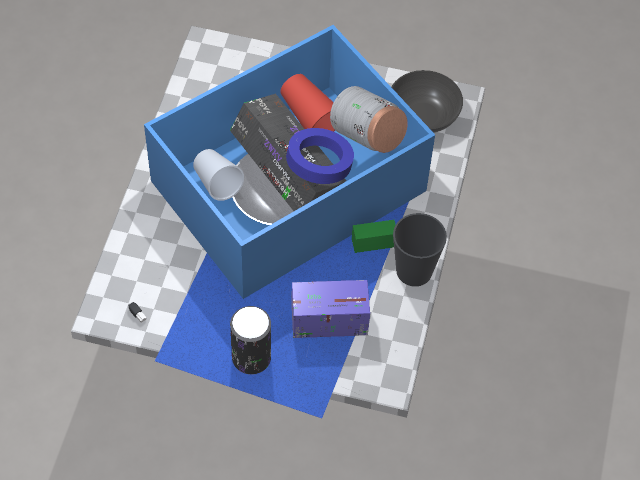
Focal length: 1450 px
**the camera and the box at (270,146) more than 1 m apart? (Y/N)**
Y

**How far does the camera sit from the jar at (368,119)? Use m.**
2.46

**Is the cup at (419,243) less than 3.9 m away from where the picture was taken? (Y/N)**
Y

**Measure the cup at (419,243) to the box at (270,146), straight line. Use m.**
0.31

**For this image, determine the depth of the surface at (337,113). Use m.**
2.51

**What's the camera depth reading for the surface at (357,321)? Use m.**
2.42

